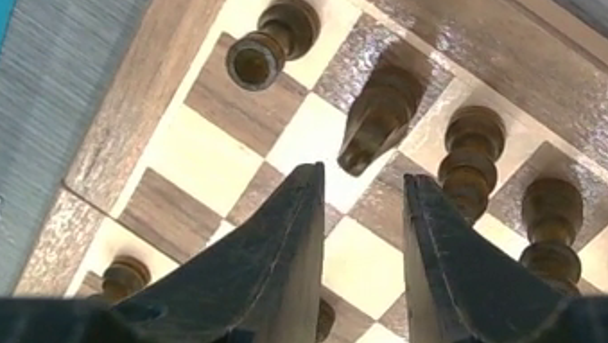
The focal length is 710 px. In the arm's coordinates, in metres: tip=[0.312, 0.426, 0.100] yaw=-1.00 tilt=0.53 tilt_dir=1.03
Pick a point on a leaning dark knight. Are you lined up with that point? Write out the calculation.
Leaning dark knight: pixel (382, 112)
Spot straight below the gripper: (385, 134)
Gap right in the image: about -0.001 m
Gap up in the image: about 0.003 m
Image right, in the arm's axes = (cos(yaw), sin(yaw)) = (cos(-1.00), sin(-1.00)) = (0.540, -0.841)
Image up, in the arm's axes = (-sin(yaw), cos(yaw)) = (0.841, 0.540)
Move = gap right * image right + gap up * image up = -0.001 * (0.540, -0.841) + 0.003 * (0.841, 0.540) = (0.002, 0.002) m
New position = tip + move = (0.312, 0.426) + (0.002, 0.002) = (0.314, 0.428) m
Length of the move = sqrt(0.002^2 + 0.002^2) = 0.003 m
Lined up (within 0.02 m)? 0.003 < 0.02, so yes
